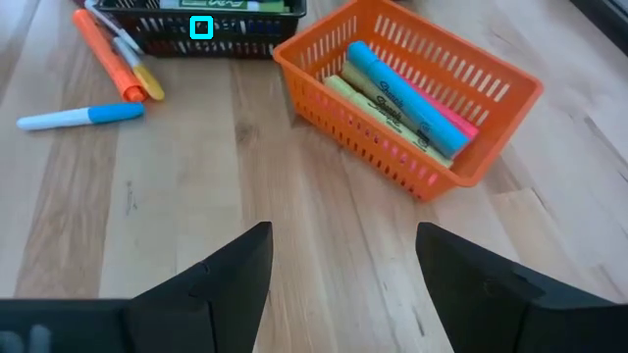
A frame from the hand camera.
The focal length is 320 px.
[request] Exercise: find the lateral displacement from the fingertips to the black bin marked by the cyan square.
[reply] Left: 10.5 centimetres
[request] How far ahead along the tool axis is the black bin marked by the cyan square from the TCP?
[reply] 19.0 centimetres
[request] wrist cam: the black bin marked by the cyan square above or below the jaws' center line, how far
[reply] Up: 8.0 centimetres
